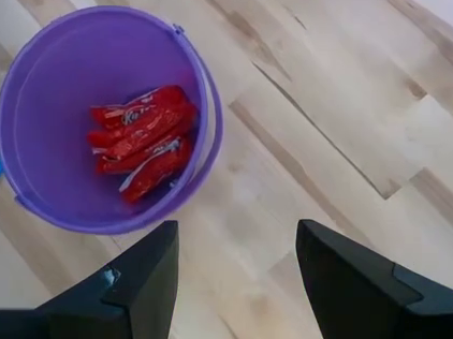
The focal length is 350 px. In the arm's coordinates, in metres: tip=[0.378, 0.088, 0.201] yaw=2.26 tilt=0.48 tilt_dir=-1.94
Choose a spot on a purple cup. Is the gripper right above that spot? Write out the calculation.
Purple cup: at (106, 53)
Going straight down, the gripper lands at: (284, 213)
Gap right in the image ≈ -0.125 m
Gap up in the image ≈ 0.120 m
Image right, in the arm's axes = (cos(yaw), sin(yaw)) = (cos(2.26), sin(2.26)) = (-0.636, 0.772)
Image up, in the arm's axes = (-sin(yaw), cos(yaw)) = (-0.772, -0.636)
Move = gap right * image right + gap up * image up = -0.125 * (-0.636, 0.772) + 0.120 * (-0.772, -0.636) = (-0.013, -0.173) m
Target = tip + move = (0.378, 0.088) + (-0.013, -0.173) = (0.365, -0.085) m
Distance to move = sqrt((-0.013)^2 + (-0.173)^2) = 0.173 m
Lined up (within 0.02 m)? 0.173 >= 0.02, so no
